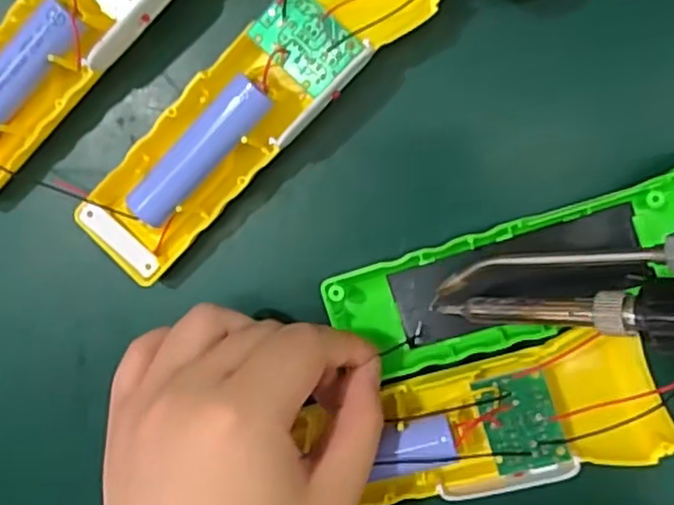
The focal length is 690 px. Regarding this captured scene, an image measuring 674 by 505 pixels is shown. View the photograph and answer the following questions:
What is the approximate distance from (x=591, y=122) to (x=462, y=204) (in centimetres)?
11.3

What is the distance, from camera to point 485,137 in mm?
557

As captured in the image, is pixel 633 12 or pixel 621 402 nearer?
pixel 621 402

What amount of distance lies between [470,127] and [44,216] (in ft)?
1.215

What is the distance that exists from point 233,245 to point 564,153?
343mm

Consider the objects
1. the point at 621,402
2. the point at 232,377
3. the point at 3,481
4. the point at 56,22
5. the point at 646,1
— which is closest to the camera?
the point at 232,377

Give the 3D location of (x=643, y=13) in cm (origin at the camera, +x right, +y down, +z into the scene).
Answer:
(22.3, -17.5, 51.5)

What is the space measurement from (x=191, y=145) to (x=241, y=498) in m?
0.124

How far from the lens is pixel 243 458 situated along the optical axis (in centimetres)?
19.2

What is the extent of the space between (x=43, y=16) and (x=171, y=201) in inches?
3.25

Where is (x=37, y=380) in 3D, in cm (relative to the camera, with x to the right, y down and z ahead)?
(-13.2, 5.6, 29.4)

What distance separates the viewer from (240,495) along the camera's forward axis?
0.630 feet

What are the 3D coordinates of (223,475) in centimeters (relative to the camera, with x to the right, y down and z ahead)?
(-3.2, 6.1, 19.0)

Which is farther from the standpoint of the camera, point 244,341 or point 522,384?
point 522,384

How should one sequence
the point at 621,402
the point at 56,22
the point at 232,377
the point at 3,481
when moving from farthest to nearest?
the point at 3,481, the point at 621,402, the point at 56,22, the point at 232,377

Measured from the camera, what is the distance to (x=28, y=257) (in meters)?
0.287

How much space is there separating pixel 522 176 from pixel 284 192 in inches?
12.38

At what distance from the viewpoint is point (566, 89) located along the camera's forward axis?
1.780ft

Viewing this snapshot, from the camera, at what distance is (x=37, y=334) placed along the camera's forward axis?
11.50 inches

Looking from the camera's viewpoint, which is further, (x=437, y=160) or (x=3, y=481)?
(x=437, y=160)

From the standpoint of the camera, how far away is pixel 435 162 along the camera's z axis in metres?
0.556

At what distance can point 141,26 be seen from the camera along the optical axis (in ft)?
0.830

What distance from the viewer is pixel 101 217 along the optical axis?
0.870ft
